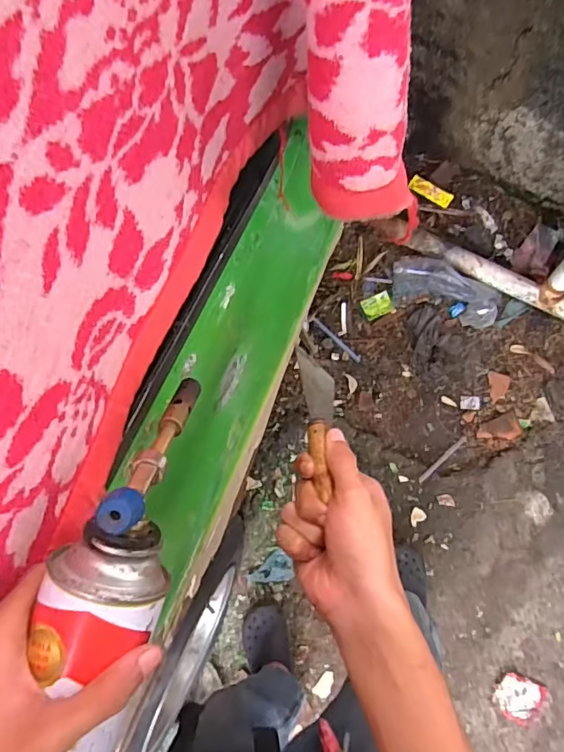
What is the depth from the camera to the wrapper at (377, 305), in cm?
147.9
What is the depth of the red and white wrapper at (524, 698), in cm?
122.4
